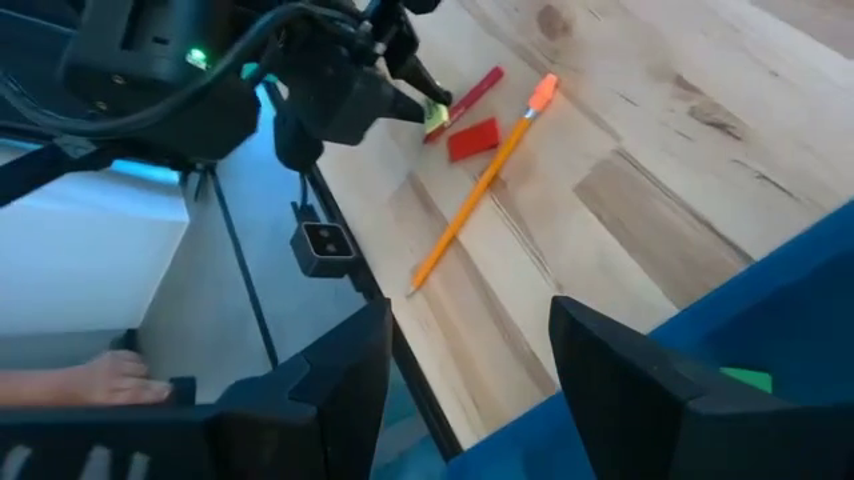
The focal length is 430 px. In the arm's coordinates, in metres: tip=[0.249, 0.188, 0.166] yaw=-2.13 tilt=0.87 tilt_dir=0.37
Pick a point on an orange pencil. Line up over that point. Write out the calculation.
Orange pencil: pixel (541, 99)
Going straight down, the gripper lands at: (676, 302)
Offset right in the image ≈ -0.073 m
Offset up in the image ≈ 0.136 m
Image right, in the arm's axes = (cos(yaw), sin(yaw)) = (cos(-2.13), sin(-2.13)) = (-0.531, -0.848)
Image up, in the arm's axes = (-sin(yaw), cos(yaw)) = (0.848, -0.531)
Move = offset right * image right + offset up * image up = -0.073 * (-0.531, -0.848) + 0.136 * (0.848, -0.531) = (0.154, -0.010) m
New position = tip + move = (0.249, 0.188) + (0.154, -0.010) = (0.403, 0.178) m
Distance to move = sqrt(0.154^2 + (-0.010)^2) = 0.154 m
Already lined up (within 0.02 m)? 0.154 >= 0.02, so no
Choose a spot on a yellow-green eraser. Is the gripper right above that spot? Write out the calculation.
Yellow-green eraser: pixel (437, 115)
Going straight down, the gripper lands at: (676, 302)
Offset right in the image ≈ -0.165 m
Offset up in the image ≈ 0.148 m
Image right, in the arm's axes = (cos(yaw), sin(yaw)) = (cos(-2.13), sin(-2.13)) = (-0.531, -0.848)
Image up, in the arm's axes = (-sin(yaw), cos(yaw)) = (0.848, -0.531)
Move = offset right * image right + offset up * image up = -0.165 * (-0.531, -0.848) + 0.148 * (0.848, -0.531) = (0.213, 0.061) m
New position = tip + move = (0.249, 0.188) + (0.213, 0.061) = (0.462, 0.249) m
Distance to move = sqrt(0.213^2 + 0.061^2) = 0.222 m
Lined up (within 0.02 m)? 0.222 >= 0.02, so no
